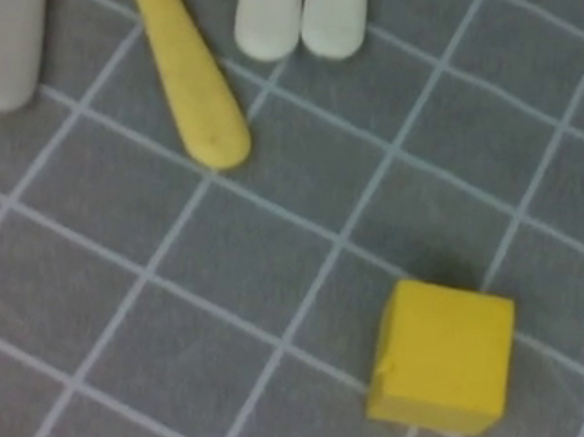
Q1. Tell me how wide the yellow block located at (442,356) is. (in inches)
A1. 1.5 in

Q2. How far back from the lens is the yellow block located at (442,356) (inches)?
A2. 12.4 in

